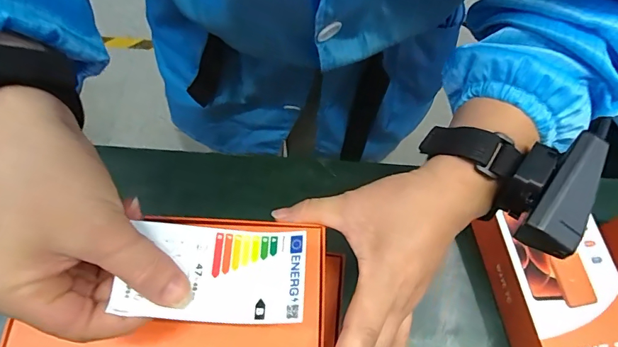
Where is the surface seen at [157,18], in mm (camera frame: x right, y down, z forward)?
(-172, -177, 474)

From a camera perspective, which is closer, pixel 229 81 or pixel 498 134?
pixel 498 134

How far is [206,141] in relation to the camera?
708 mm

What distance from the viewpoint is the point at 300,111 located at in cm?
51.0

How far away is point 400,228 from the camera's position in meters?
0.242

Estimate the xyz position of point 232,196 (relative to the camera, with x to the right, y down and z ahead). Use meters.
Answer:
(-0.083, 0.025, 0.454)

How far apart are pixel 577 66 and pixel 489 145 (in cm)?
7.0

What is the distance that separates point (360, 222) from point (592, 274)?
0.256m

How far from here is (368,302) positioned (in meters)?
0.220

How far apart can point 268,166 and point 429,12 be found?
0.762ft

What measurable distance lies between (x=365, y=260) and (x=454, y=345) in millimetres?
219

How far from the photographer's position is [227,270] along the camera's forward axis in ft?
0.716

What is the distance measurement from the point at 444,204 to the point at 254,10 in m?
0.171

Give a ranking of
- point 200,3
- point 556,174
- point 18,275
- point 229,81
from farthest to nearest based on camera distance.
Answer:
point 229,81 > point 200,3 > point 556,174 > point 18,275

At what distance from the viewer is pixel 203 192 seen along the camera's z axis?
1.471 ft

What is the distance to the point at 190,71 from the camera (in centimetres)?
52.0

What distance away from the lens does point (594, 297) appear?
1.174 ft

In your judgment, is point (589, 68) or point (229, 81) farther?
point (229, 81)

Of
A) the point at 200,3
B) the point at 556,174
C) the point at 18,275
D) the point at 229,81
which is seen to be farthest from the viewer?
the point at 229,81

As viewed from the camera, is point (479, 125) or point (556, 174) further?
point (479, 125)

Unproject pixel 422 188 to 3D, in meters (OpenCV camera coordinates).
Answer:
(0.069, 0.009, 0.251)

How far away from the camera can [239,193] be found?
45.7 centimetres

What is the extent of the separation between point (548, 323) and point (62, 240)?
36.2cm
